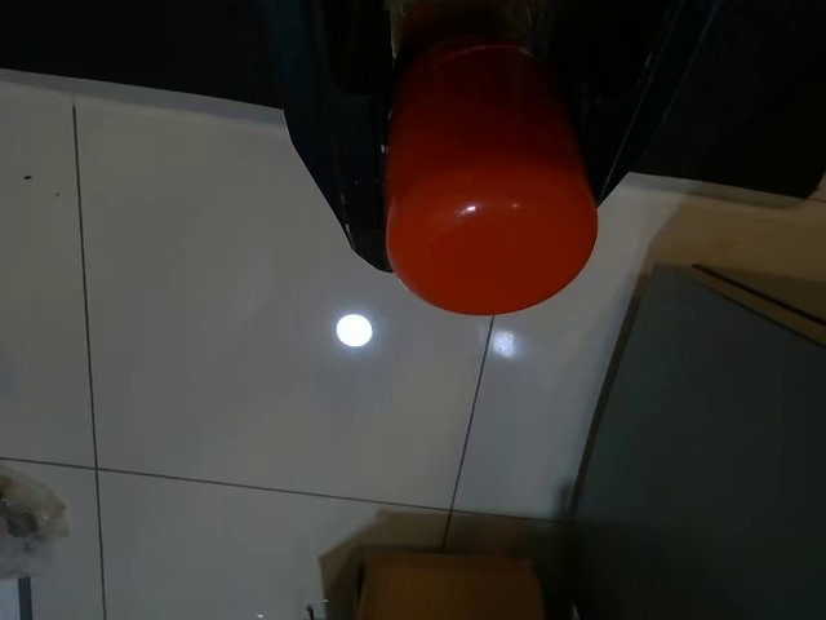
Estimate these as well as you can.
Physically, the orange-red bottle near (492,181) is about 38 millimetres in length.
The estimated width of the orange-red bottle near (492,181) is 26 millimetres.
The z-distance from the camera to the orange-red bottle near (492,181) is 61 millimetres.
